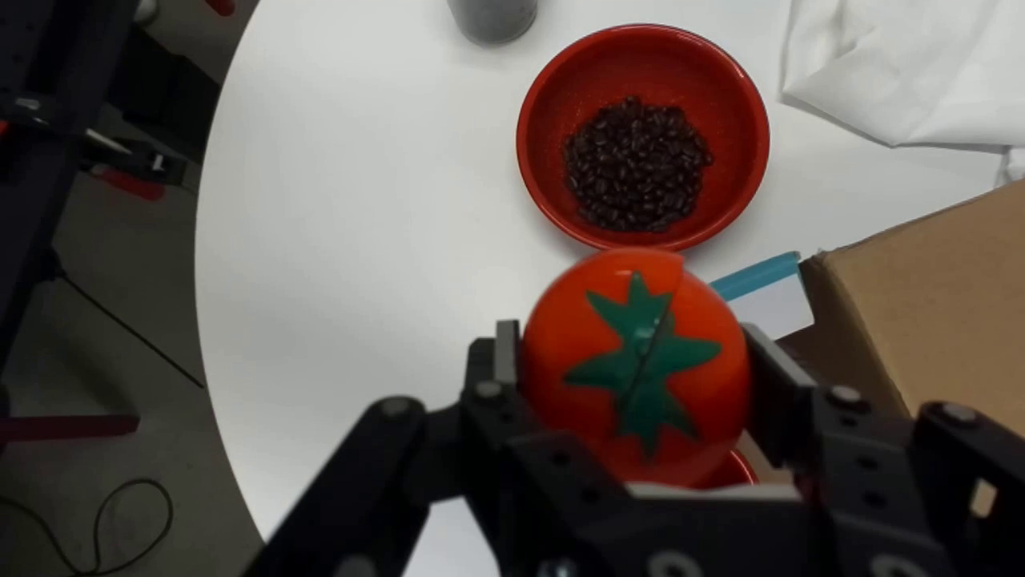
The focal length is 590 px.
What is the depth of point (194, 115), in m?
0.630
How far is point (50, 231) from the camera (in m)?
0.430
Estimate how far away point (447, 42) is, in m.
0.473
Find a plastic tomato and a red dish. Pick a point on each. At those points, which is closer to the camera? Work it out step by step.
Plastic tomato: at (635, 371), depth ≈ 14.0 cm
Red dish: at (649, 61), depth ≈ 42.1 cm
Compare the depths: 14.0 < 42.1
Closer: plastic tomato
